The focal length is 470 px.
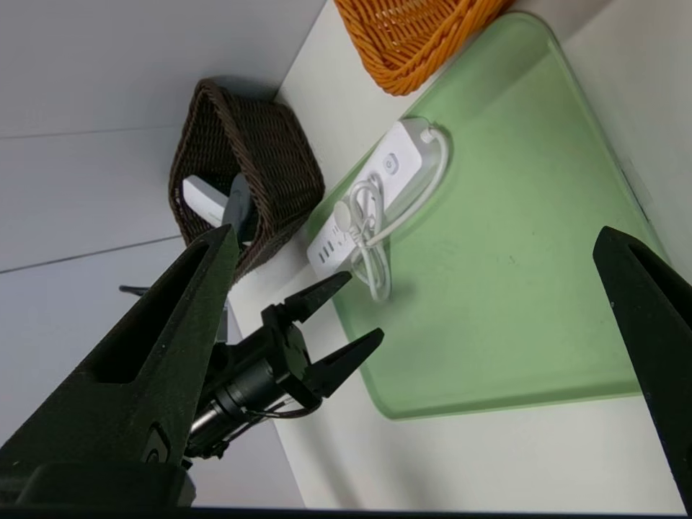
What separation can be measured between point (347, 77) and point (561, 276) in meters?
0.294

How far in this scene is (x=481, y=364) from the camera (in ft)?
1.356

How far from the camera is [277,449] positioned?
902mm

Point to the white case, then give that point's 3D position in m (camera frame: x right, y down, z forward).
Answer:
(203, 200), at (-0.200, -0.084, 0.675)

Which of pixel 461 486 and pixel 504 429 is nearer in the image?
pixel 504 429

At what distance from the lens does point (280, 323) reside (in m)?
0.434

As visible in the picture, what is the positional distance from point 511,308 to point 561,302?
47 millimetres

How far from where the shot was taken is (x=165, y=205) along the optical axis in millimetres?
808

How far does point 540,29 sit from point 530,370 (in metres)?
0.251

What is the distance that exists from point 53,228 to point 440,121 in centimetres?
63.1

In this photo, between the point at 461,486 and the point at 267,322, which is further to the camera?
the point at 461,486

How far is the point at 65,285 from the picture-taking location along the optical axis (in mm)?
844

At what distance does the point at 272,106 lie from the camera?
565mm

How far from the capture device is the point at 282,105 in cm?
57.6

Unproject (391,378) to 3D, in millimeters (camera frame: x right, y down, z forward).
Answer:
(54, 138, 537)

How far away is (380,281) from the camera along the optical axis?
494mm

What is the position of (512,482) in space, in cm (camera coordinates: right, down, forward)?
(15.3, 20.5, 41.7)

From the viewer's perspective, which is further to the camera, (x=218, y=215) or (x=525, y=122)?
(x=218, y=215)
